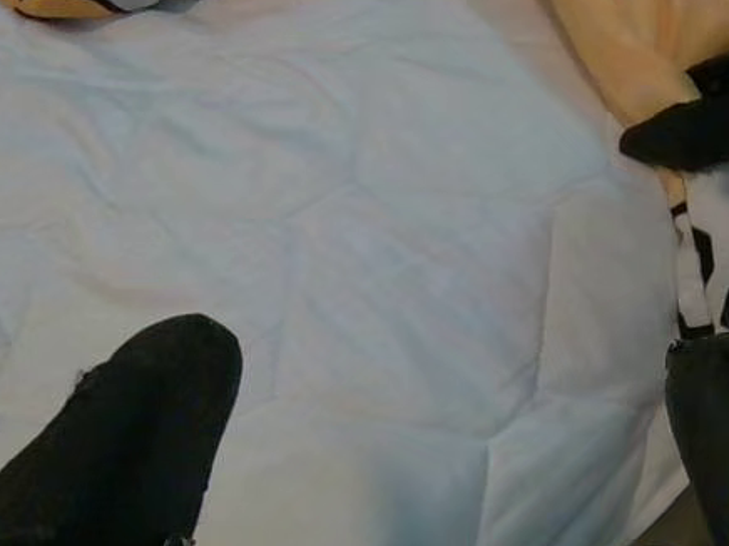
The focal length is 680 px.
[INFO] more distant of the point at (12, 149) / the point at (537, 421): The point at (12, 149).
[INFO] depth at the point at (49, 199): 0.35 m.
[INFO] Euclidean the point at (259, 106)–the point at (560, 202): 0.16 m.
